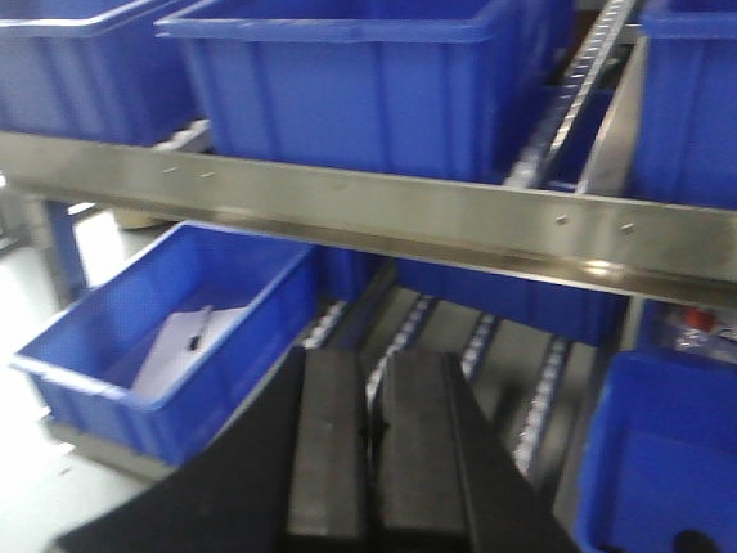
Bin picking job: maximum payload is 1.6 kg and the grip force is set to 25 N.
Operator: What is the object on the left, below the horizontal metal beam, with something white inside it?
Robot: An open blue plastic bin
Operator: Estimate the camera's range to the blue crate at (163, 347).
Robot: about 131.7cm
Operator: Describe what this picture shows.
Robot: A dark two-fingered gripper points toward a metal rack holding blue plastic bins on two levels, and one bin at the lower left has a flat white item inside.
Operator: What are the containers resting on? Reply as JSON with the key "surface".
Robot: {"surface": "metal rack with roller tracks"}
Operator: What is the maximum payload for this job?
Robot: The maximum payload is 1.6 kg.
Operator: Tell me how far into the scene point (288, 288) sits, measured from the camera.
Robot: about 123.3cm
